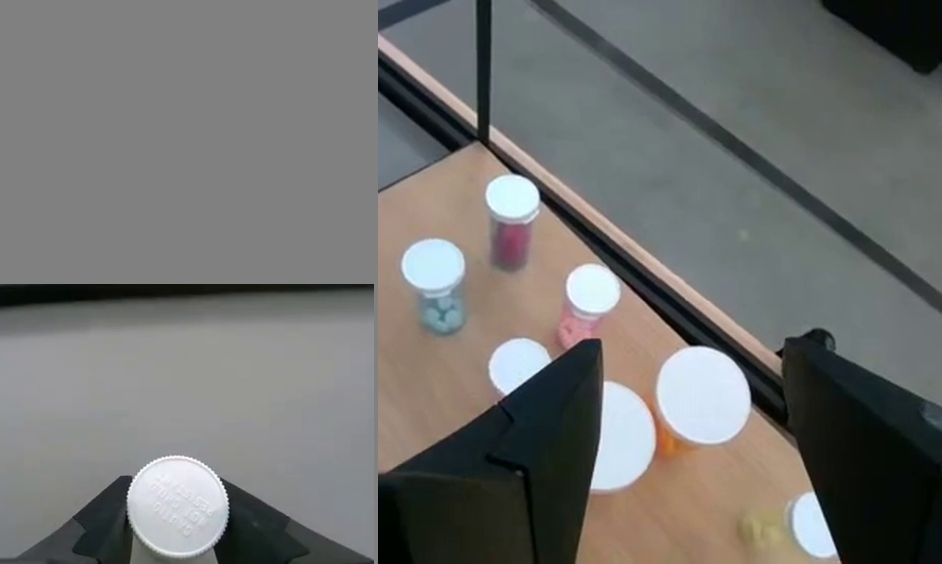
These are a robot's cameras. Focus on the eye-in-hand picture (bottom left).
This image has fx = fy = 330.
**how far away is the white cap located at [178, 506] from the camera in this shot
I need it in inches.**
3.4 in, roughly.

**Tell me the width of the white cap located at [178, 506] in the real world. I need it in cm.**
2.6 cm wide.

